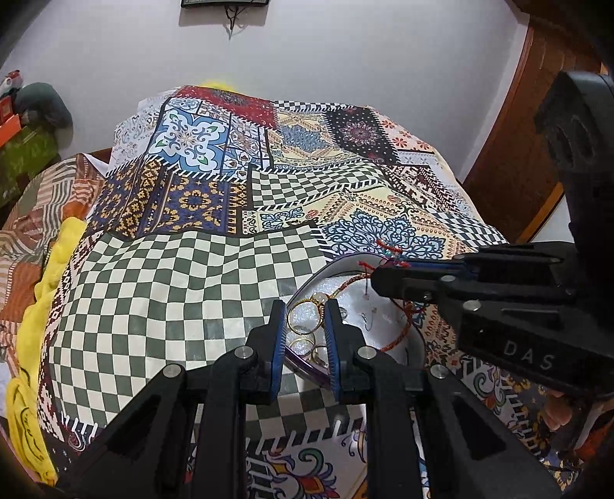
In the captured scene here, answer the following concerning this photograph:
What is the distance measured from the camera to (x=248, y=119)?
0.437 m

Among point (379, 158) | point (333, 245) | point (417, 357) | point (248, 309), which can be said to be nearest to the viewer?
point (417, 357)

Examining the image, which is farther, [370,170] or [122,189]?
[370,170]

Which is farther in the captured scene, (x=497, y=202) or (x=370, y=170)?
(x=497, y=202)

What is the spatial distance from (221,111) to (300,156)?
184mm

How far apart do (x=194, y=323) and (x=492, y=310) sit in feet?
0.565

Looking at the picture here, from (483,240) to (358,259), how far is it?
0.771ft

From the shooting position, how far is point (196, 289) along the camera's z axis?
17.1 centimetres

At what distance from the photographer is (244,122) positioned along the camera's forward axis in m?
0.421

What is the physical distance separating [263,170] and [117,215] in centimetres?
23.3

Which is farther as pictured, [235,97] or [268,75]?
[268,75]

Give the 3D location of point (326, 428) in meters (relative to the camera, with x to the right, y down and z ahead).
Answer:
(0.013, 0.119, 0.125)

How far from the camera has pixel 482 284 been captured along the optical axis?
0.082m

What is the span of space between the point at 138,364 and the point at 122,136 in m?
0.391

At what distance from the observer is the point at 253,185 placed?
331 millimetres

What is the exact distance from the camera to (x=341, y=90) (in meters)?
1.109

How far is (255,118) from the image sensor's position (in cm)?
46.2

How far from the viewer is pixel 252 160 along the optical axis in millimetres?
363

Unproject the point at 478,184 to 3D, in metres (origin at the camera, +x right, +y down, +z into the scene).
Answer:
(1.498, -0.562, 1.629)

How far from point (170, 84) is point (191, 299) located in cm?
123.5

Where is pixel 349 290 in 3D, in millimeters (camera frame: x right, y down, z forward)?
(29, 28, 160)

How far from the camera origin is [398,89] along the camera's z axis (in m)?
1.142

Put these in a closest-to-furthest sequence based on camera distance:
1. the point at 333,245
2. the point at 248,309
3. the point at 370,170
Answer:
1. the point at 248,309
2. the point at 333,245
3. the point at 370,170
